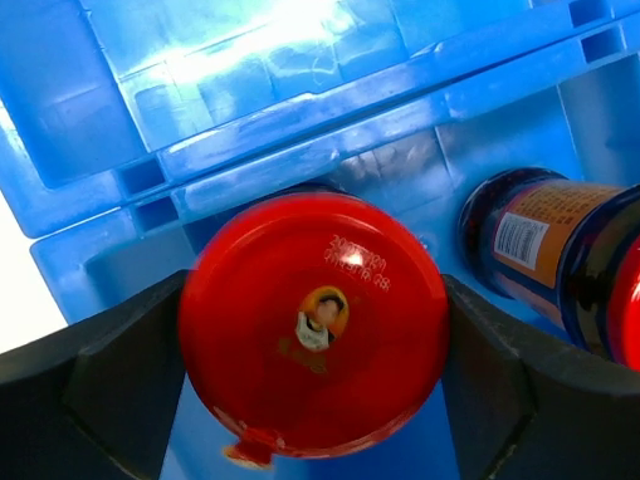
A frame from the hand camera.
(1) How far is the red-lidded jar at [312, 300] from me, looking through this camera? Give it in mm. Roughly is fine. Answer in a sentence.
Solution: The red-lidded jar at [312, 300] is at a depth of 118 mm.
(2) I wonder if the blue bin at [253, 48] is further away from the camera than the point at [4, 435].
Solution: Yes
(3) What is the Euclidean distance between the blue bin at [253, 48] and the red-lidded jar at [312, 300]? Give it in mm. Roughly is fine. Answer in a sentence.
Solution: The estimated distance from the red-lidded jar at [312, 300] to the blue bin at [253, 48] is 159 mm.
(4) If I drew a straight line from the point at [200, 385] to the point at [316, 1], how long would it be? Give it in mm. Roughly is fine. Reply in plain English.
Solution: Straight-line distance, the point at [200, 385] to the point at [316, 1]: 187 mm.
(5) Is the point at [301, 133] less than 80 mm from the camera?
Solution: No
(6) Please tell me whether the point at [162, 87] or the point at [467, 59] is farther from the camera. Answer in a sentence.
Solution: Seen from the camera, of the point at [162, 87] and the point at [467, 59] the further one is the point at [162, 87].
